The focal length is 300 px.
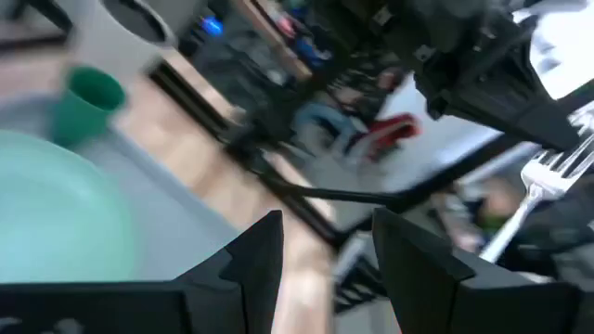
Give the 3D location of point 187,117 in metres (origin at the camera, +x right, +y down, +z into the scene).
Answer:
(-0.259, -0.122, 0.689)

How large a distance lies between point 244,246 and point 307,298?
2.054 feet

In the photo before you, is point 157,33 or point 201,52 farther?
point 201,52

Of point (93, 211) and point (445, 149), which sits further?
point (445, 149)

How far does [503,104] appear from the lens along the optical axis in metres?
0.202

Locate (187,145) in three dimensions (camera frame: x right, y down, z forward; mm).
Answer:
(-238, -53, 632)

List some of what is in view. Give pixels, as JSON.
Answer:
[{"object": "tines", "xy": [557, 167]}, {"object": "fork", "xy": [543, 181]}]

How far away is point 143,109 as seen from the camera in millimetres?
594

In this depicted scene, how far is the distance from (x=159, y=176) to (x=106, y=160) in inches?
3.20

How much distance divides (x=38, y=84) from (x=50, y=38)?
4.17 inches

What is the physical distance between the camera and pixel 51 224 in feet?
1.154

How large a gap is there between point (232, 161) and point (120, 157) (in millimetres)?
275

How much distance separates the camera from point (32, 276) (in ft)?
1.025

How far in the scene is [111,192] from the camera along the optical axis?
0.400m

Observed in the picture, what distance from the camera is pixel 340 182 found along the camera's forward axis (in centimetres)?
345.4

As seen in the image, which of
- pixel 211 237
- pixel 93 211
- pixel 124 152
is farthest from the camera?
pixel 211 237

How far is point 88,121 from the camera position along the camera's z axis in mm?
384

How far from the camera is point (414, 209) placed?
30.04 inches
